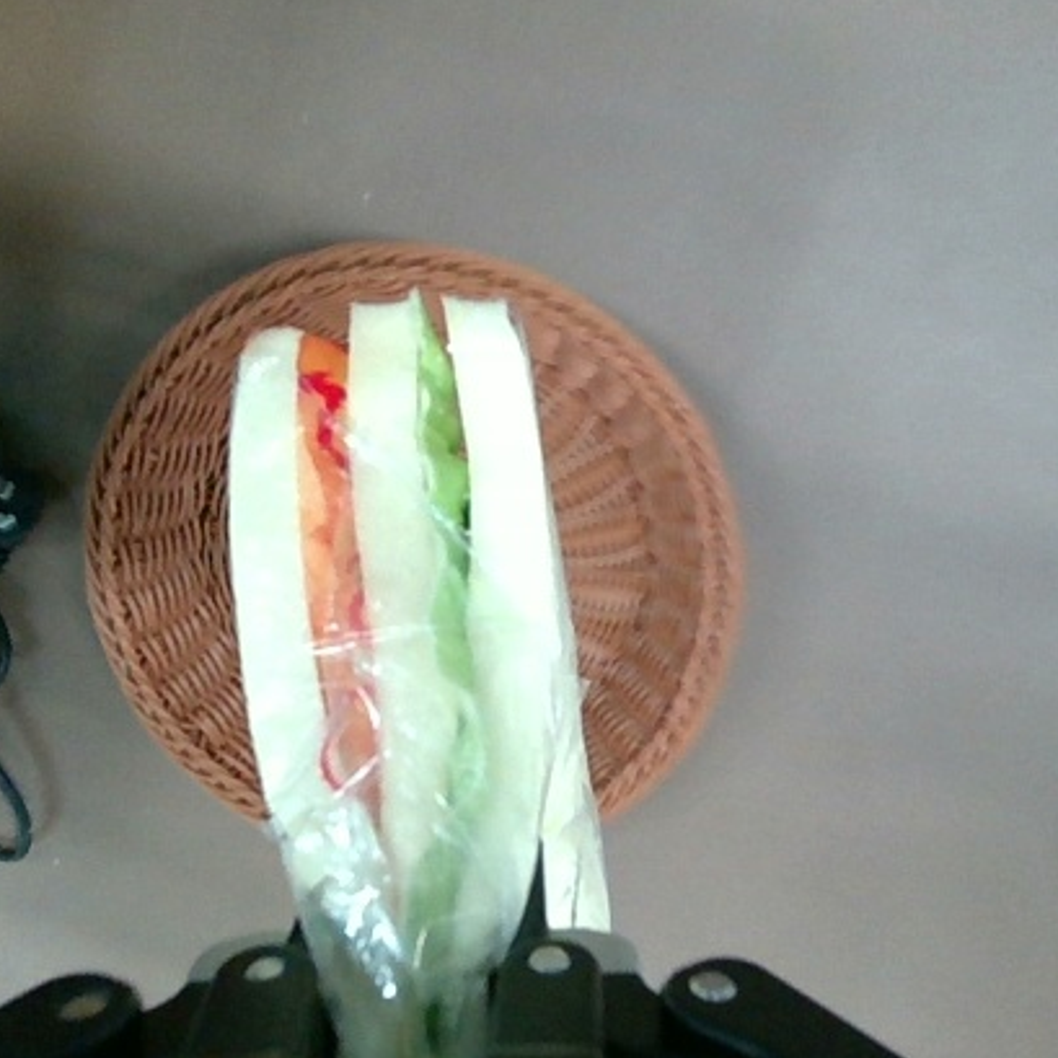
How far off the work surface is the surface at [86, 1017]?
approximately 0.387 meters
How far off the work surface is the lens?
approximately 0.472 meters
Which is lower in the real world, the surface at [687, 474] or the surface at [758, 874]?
the surface at [758, 874]
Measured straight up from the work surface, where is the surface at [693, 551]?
approximately 0.042 meters
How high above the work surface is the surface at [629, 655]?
approximately 0.020 meters
